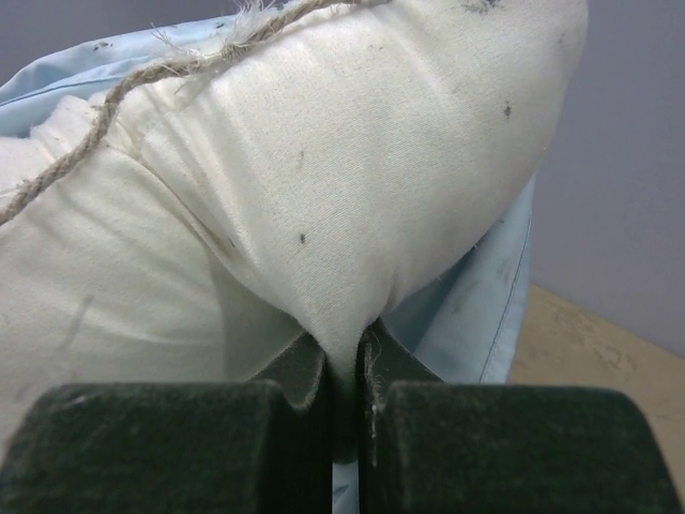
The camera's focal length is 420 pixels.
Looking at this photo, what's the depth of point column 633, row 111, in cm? It's about 44.9 cm away.
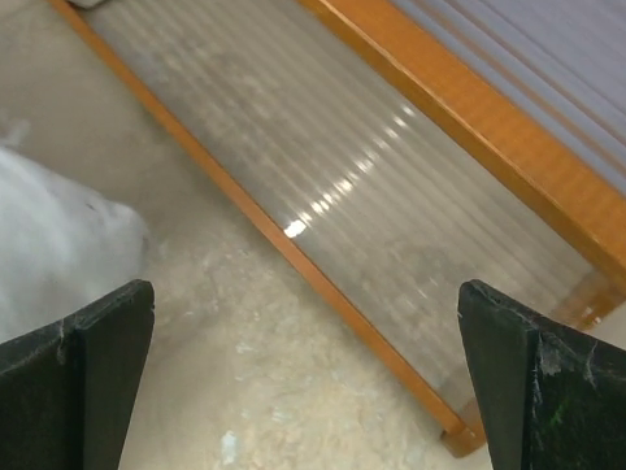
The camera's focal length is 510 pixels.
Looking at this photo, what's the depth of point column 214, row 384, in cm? It's about 27.5 cm away.
